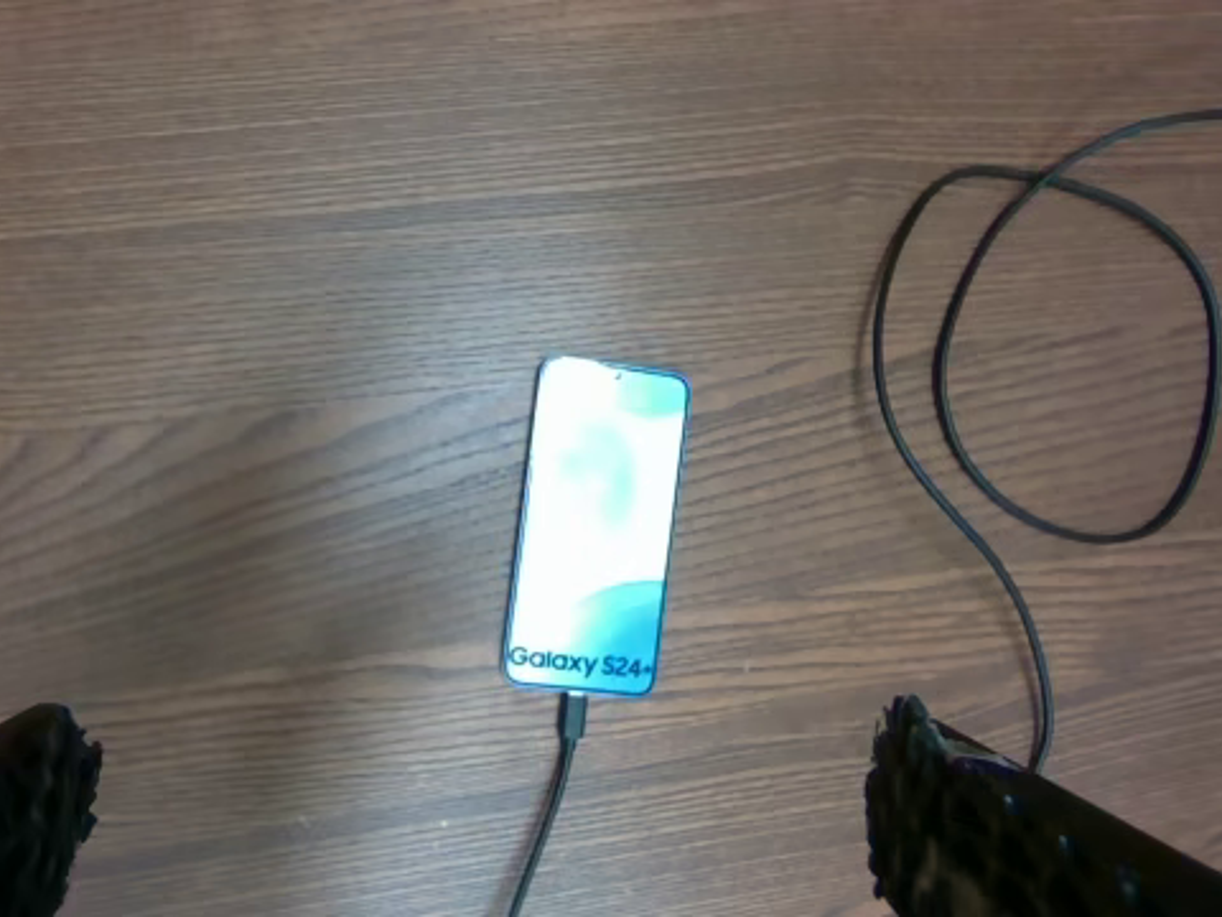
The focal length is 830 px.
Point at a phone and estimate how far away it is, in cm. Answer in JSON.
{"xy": [609, 408], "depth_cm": 40.2}
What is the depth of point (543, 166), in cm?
40.9
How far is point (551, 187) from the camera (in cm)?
41.0
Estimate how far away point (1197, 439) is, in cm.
46.0
